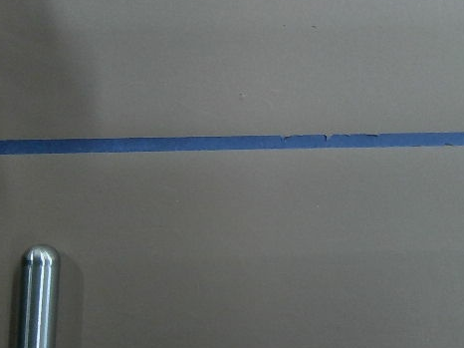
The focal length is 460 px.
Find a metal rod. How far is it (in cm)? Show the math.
Position in the image: (40, 261)
Edge pixels: (18, 329), (54, 332)
Apparent span = √((54 - 18)² + (332 - 329)²) = 36 px
True span ≈ 2.2 cm
Distance from the camera = focal length × true span / apparent span = 460 × 2.2 / 36 = 28.1 cm
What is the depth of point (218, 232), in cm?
32.7
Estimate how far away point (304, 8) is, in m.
0.33
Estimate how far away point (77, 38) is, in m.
0.32
